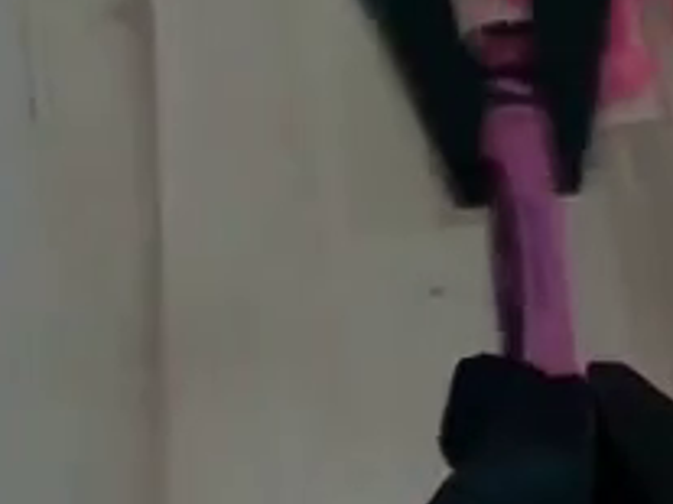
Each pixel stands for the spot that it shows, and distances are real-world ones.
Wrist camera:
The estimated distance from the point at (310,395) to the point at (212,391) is 2cm.
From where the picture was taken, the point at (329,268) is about 27cm away.
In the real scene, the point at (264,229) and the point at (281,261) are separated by 1cm, point to point.
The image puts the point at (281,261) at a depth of 27cm.
